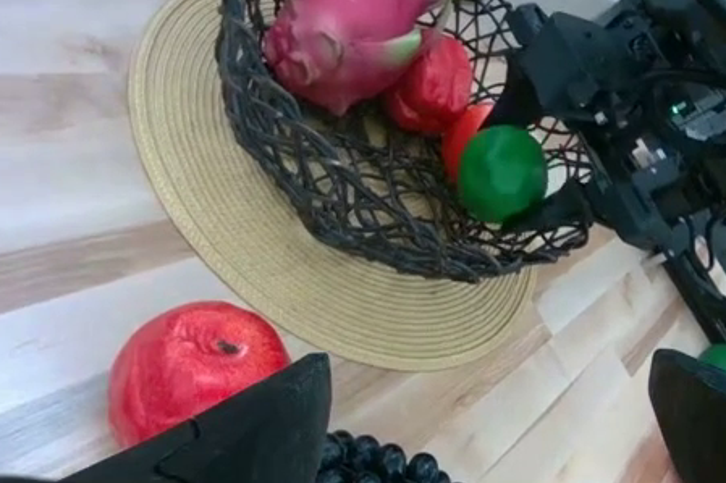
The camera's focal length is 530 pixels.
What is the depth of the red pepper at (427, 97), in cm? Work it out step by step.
Real span ≈ 7.9 cm
Edge pixels: (399, 126), (468, 57)
Span in pixels = √((468 − 399)² + (126 − 57)²) = 98 px
Depth = focal length × real span ÷ span in pixels = 530 × 7.9 ÷ 98 = 42.7 cm
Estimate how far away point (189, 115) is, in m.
0.35
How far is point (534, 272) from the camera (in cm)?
52.1
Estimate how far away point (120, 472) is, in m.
0.06
